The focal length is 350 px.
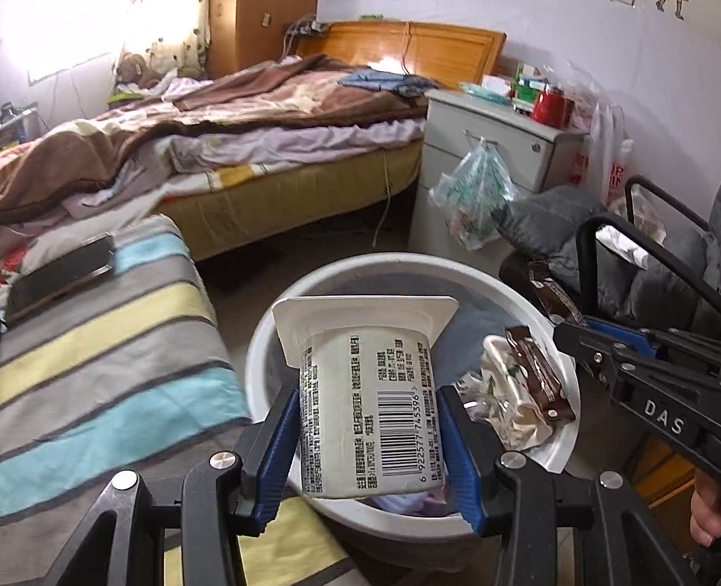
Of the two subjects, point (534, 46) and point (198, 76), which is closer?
point (534, 46)

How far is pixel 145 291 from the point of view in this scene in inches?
10.48

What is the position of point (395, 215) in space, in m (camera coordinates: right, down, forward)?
(0.122, -0.270, 1.175)

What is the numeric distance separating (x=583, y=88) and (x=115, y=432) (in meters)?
1.19

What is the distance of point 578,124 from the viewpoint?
764mm

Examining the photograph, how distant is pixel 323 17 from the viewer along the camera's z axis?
167.6 cm

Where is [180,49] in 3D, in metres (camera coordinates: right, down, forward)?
(-1.372, -1.859, 1.860)

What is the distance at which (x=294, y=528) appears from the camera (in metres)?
0.15

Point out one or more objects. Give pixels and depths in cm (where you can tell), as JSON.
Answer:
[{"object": "striped cloth-covered table", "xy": [66, 361]}, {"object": "white trash bin", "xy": [268, 338], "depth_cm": 23.6}, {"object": "bed", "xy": [234, 152], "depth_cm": 76.9}, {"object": "phone", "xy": [60, 275]}, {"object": "white yogurt cup", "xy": [368, 394], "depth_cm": 9.5}]

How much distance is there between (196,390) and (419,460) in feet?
0.54

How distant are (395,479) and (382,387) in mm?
27

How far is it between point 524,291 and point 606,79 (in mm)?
896

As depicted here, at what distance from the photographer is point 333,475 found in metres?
0.09

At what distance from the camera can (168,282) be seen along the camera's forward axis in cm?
27.6

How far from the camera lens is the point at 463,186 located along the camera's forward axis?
0.83 metres

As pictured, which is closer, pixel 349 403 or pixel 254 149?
pixel 349 403

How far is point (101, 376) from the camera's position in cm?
19.6

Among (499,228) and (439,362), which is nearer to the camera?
(439,362)
